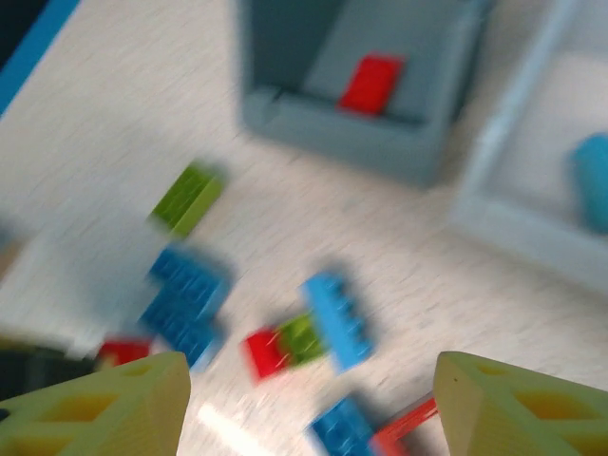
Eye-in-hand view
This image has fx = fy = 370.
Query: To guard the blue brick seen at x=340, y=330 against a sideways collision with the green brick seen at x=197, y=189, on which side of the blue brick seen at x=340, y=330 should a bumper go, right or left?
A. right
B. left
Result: B.
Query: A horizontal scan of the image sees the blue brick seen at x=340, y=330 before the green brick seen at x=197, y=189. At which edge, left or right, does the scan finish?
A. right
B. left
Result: B.
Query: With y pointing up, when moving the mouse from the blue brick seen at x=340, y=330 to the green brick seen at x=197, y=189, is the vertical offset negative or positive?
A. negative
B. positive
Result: B.
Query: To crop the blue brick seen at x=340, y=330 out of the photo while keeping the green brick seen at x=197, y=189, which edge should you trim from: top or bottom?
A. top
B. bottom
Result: B.
